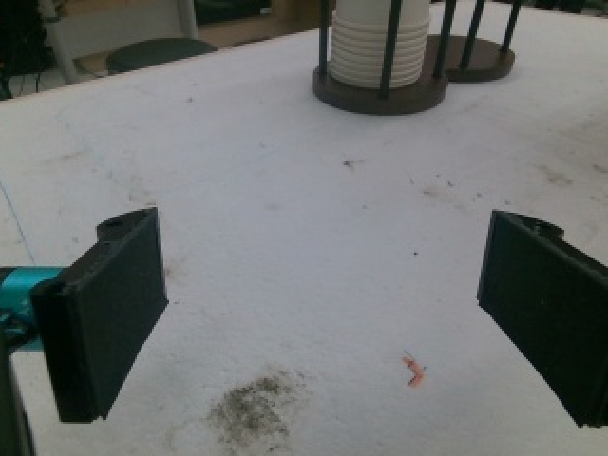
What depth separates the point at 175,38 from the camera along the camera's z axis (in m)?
1.23

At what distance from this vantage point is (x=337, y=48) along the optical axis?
0.31 meters

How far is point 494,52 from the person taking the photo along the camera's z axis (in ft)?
1.26

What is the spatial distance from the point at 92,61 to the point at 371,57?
170.9 centimetres

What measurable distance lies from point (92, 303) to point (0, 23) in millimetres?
2492

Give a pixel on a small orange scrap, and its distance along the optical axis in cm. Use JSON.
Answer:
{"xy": [411, 371], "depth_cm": 14.2}

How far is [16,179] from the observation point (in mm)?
233

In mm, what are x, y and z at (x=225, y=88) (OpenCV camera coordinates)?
(-67, -118, 346)

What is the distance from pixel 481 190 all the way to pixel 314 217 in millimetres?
94

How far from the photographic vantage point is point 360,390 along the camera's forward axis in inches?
5.35

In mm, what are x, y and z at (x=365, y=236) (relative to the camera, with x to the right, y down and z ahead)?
(29, 4, 197)

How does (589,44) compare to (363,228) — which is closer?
(363,228)

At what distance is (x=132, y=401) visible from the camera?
0.13 meters

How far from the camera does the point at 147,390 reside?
0.439 feet

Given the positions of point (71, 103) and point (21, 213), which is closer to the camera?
point (21, 213)

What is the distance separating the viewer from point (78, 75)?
159.8cm

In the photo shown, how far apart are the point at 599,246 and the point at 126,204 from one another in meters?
0.23

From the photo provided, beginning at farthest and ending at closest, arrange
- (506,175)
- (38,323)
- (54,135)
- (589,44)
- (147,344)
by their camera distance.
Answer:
1. (589,44)
2. (54,135)
3. (506,175)
4. (147,344)
5. (38,323)
